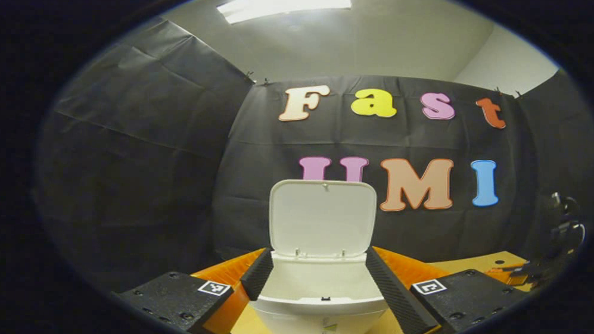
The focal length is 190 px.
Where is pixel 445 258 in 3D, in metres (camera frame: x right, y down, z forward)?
(0.741, 0.528, 0.619)

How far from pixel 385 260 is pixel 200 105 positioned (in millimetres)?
1078

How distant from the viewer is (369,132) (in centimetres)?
90.2

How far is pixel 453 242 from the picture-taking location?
0.62 meters

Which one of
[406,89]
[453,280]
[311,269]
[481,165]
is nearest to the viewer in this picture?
[453,280]

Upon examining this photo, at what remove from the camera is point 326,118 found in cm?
100.0

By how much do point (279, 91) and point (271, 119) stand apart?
0.26 m

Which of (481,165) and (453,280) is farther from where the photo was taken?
(481,165)

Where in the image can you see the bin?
[320,315]

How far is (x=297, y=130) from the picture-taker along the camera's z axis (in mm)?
1025

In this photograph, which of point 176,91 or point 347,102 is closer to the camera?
point 176,91

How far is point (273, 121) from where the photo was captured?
42.67 inches

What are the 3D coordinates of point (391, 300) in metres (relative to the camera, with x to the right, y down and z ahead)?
(0.052, 0.088, 0.071)

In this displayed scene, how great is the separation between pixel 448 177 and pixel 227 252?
127.7 cm

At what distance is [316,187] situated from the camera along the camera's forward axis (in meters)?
0.35

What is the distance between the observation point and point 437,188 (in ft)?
2.31

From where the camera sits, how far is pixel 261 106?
3.772 feet

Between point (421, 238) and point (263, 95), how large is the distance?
133.9cm

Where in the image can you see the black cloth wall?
[148, 136]
